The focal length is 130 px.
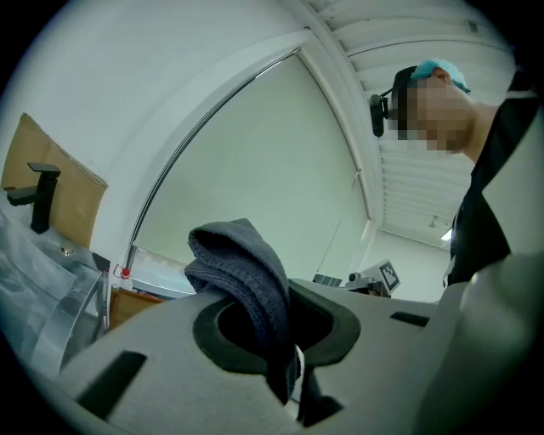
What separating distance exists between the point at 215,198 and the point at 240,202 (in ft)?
0.48

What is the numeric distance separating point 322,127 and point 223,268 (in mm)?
1463

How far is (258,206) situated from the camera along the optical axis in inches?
32.19

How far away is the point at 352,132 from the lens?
1272 mm

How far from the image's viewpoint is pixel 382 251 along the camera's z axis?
2823 millimetres

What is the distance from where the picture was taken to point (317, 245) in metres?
1.38

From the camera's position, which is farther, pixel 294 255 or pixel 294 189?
pixel 294 255

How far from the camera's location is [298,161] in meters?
0.97

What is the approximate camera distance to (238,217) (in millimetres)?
742

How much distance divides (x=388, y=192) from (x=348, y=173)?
145.9 centimetres

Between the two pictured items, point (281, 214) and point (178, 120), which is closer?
point (178, 120)

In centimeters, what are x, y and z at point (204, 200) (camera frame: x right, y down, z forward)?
(-34.2, -7.6, 60.8)

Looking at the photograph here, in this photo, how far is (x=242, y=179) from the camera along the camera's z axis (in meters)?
0.72

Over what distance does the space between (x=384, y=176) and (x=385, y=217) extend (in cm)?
160.3

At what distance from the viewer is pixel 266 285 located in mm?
78

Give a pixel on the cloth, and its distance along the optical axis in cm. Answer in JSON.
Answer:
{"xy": [246, 280], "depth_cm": 7.2}

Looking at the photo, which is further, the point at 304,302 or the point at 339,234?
the point at 339,234

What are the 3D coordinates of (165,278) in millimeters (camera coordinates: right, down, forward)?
(-802, 479, 747)
